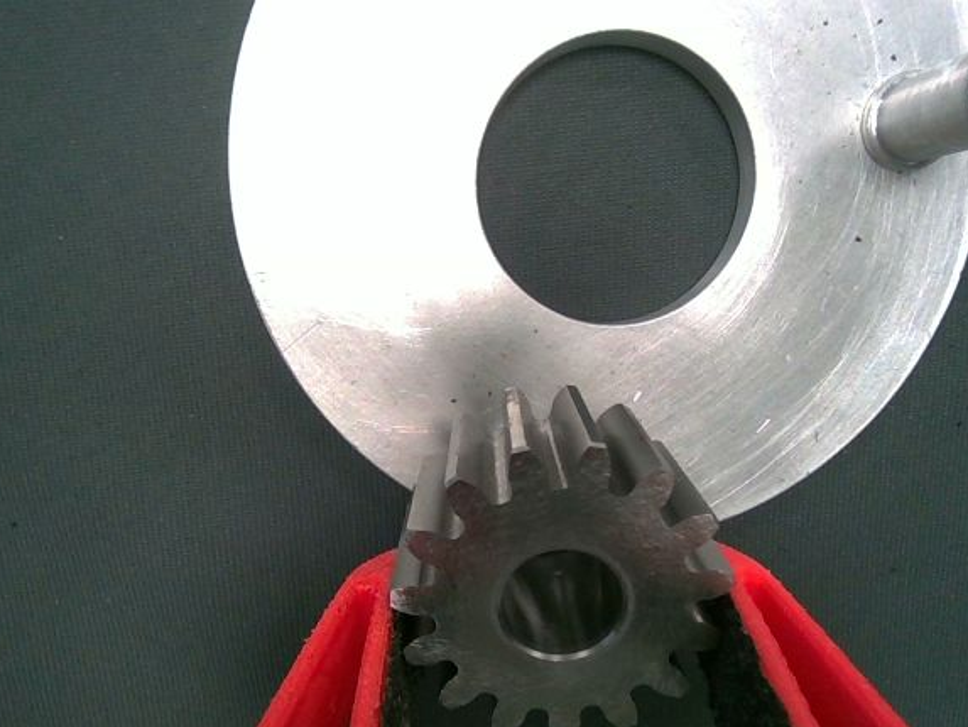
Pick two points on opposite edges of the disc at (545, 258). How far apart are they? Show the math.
Real size: about 13.2 cm
Edge pixels: (244, 258), (963, 258)
Size in the image = 963 - 244 = 719 px
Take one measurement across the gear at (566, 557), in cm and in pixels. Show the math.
Real size: about 4.3 cm
Edge pixels: (520, 722), (608, 410)
Size in the image = sqrt((608 - 520)^2 + (722 - 410)^2) = 324 px
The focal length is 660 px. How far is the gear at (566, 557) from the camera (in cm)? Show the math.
Distance from the camera = focal length * real size / size in the image = 660 * 4.3 / 324 = 8.8 cm
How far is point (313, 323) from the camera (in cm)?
11.7
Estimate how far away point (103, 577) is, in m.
0.132
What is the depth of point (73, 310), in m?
0.121
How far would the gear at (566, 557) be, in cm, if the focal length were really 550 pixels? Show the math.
Distance from the camera = focal length * real size / size in the image = 550 * 4.3 / 324 = 7.3 cm
